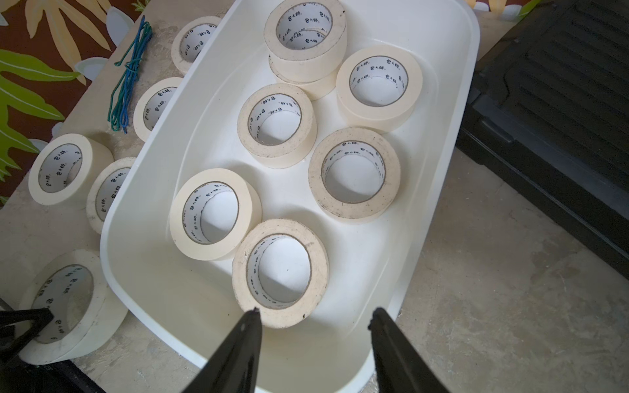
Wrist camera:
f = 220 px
Prompt: Which is further off, pixel (225, 231) or pixel (167, 340)? Answer in JSON.
Response: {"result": "pixel (225, 231)"}

Prompt: What's the camera depth reading for pixel (420, 156) in millimeters? Answer in JSON.
Response: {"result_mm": 292}

Prompt: Pixel (481, 163) and pixel (152, 39): how much farther off is the second one in millimeters? Answer in JSON.
Response: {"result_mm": 172}

Prompt: depth from camera for pixel (157, 40)
Give it in millimeters. Answer in JSON.
Response: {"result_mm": 456}

Prompt: From the camera's point of view, is pixel (468, 36) more than 120 mm away? Answer in JSON.
Response: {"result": true}

